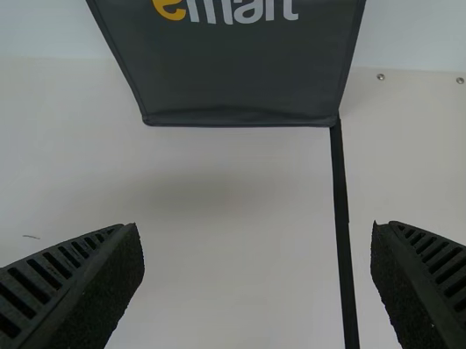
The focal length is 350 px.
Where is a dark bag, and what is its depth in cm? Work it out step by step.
Position in the image: (204, 63)
Edge pixels: (118, 63), (349, 63)
Size in pixels = 349 - 118 = 231 px
Physical size: about 28.9 cm
Depth = focal length * physical size / size in pixels = 350 * 28.9 / 231 = 43.8 cm
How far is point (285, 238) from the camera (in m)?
0.457
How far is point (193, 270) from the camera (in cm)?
43.4
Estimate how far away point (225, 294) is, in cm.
42.3
